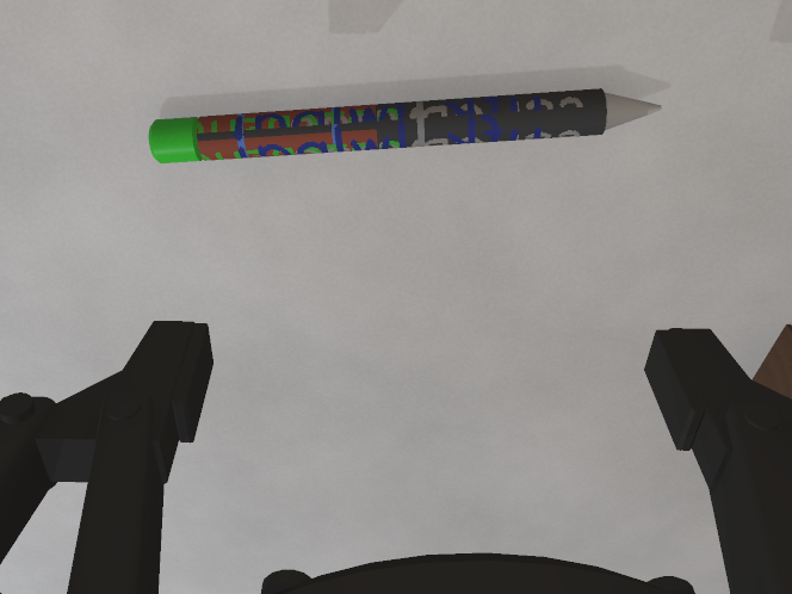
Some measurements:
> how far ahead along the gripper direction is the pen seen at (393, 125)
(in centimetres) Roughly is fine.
5 cm
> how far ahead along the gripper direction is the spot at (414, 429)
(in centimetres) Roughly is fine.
6 cm
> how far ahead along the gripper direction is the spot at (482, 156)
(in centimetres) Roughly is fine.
6 cm
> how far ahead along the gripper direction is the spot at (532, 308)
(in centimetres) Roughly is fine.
6 cm
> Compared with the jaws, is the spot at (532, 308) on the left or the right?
right
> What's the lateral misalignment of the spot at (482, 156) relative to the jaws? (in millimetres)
right: 15 mm
